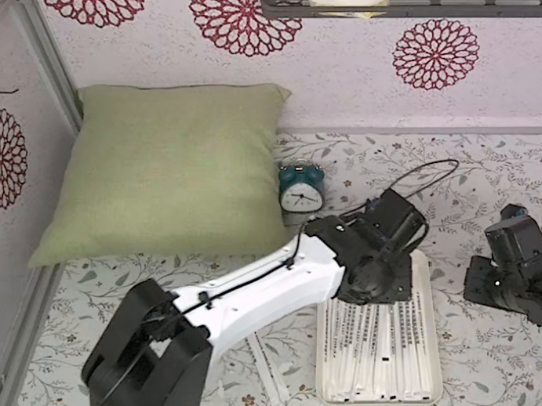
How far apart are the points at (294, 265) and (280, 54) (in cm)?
66.4
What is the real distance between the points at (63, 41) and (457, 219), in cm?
81.5
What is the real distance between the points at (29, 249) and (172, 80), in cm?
42.7
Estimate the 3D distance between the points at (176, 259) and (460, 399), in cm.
53.5
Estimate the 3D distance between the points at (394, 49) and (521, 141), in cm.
33.9
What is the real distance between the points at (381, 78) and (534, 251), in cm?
60.0
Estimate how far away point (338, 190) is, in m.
1.151
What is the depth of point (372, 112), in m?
1.258
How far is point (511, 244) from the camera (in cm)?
70.4
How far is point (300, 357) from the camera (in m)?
0.924
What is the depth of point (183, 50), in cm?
113.2
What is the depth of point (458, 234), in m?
1.077
